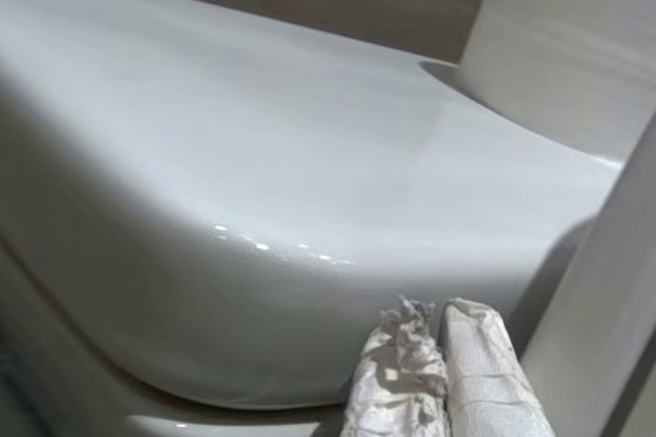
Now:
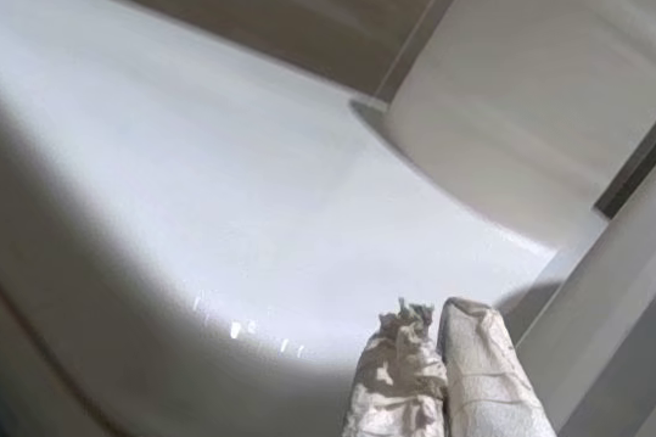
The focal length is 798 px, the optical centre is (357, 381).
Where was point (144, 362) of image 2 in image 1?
[146, 297]
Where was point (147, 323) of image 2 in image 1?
[143, 251]
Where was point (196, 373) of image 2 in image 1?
[203, 300]
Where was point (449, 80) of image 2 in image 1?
[517, 7]
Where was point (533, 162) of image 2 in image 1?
[625, 75]
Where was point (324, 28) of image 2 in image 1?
[395, 9]
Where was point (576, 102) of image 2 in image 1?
out of view
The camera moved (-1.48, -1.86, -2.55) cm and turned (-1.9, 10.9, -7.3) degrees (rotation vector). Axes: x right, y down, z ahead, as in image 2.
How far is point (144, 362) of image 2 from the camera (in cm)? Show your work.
In image 1: (146, 297)
Lens distortion: small
Corrected for the turn = (146, 297) rotated by (1.9, -10.9, 7.3) degrees = (-13, 225)
Disparity in x = -13 - 144 = -157 px
Pixels from centre = -13 - 357 = -370 px
Depth = (focal length · move right - pixels from centre · move ahead) / disparity = (798 · (-1.48) - (-370) · (-2.55)) / (-157) = (-1181.04 - 943.5) / (-157) = -2124.54 / (-157) = 13.5 cm
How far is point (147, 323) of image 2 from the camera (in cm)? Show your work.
In image 1: (143, 251)
Lens distortion: small
Corrected for the turn = (143, 251) rotated by (1.9, -10.9, 7.3) degrees = (-10, 175)
Disparity in x = -10 - 147 = -157 px
Pixels from centre = -10 - 357 = -367 px
Depth = (focal length · move right - pixels from centre · move ahead) / disparity = (798 · (-1.48) - (-367) · (-2.55)) / (-157) = (-1181.04 - 935.85) / (-157) = -2116.89 / (-157) = 13.5 cm
